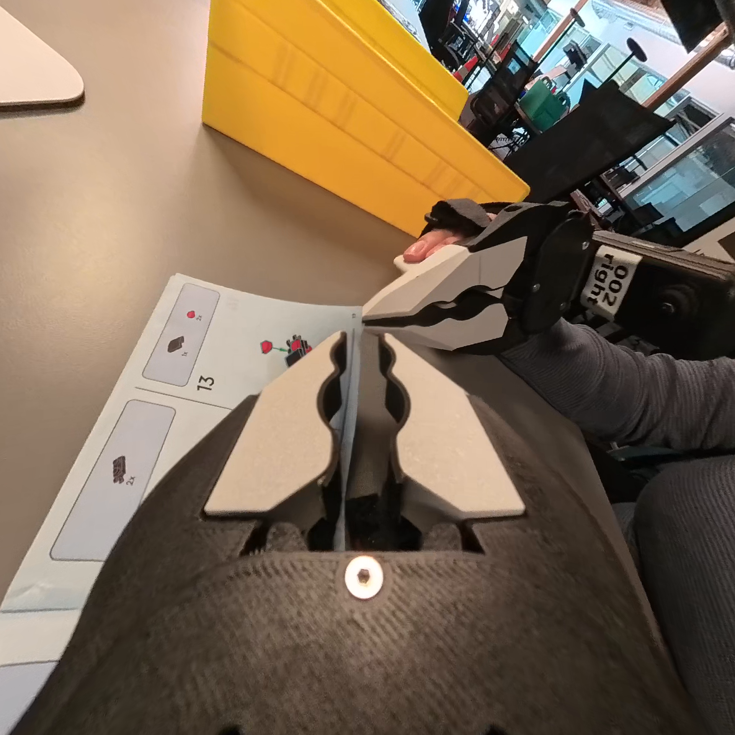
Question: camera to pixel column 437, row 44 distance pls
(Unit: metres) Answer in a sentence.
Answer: Pixel column 437, row 44 has a depth from the camera of 3.880 m.

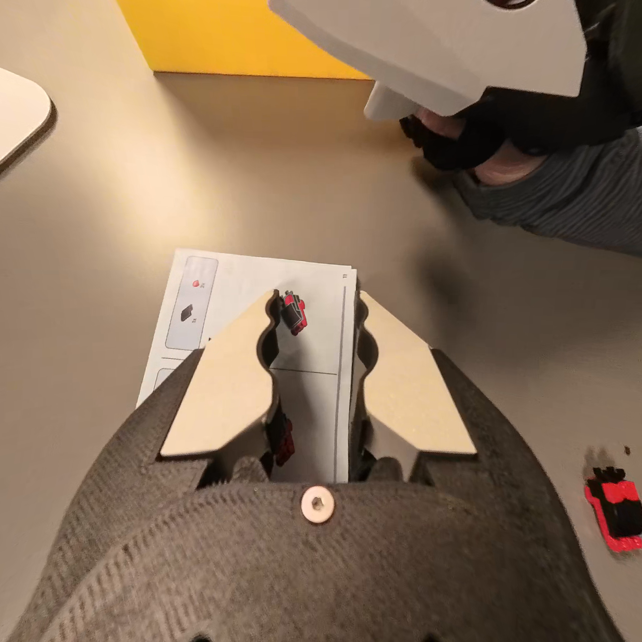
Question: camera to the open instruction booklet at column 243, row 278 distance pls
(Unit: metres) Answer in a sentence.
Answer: The open instruction booklet at column 243, row 278 has a depth from the camera of 0.155 m.

